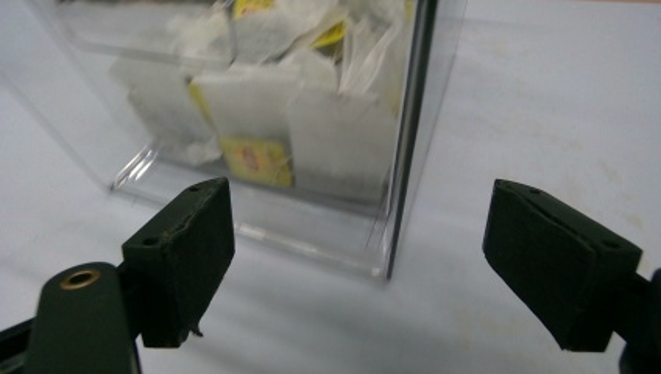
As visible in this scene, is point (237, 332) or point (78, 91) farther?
point (78, 91)

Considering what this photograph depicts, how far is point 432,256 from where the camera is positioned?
144 millimetres

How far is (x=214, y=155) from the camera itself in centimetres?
16.1

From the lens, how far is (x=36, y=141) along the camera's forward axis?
214mm

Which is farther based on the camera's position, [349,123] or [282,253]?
[282,253]

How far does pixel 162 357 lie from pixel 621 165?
0.737 ft

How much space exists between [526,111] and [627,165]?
5.6cm

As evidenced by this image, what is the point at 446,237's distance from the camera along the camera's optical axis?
14.9 centimetres

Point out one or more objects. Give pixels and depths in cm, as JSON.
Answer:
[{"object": "box", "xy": [258, 117], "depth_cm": 13.1}]

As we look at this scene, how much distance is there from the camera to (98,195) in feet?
0.592

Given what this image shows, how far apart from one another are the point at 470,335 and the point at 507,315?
17 millimetres

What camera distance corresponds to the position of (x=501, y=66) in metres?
0.230

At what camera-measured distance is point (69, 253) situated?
15.9cm

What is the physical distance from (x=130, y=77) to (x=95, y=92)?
12.1 cm

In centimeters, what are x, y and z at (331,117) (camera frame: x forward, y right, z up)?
(11.7, 0.0, 2.4)

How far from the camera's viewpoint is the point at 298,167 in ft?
0.472

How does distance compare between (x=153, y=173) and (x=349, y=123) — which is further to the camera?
(x=153, y=173)

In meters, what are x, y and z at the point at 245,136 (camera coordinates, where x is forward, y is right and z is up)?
(0.142, -0.035, 0.021)
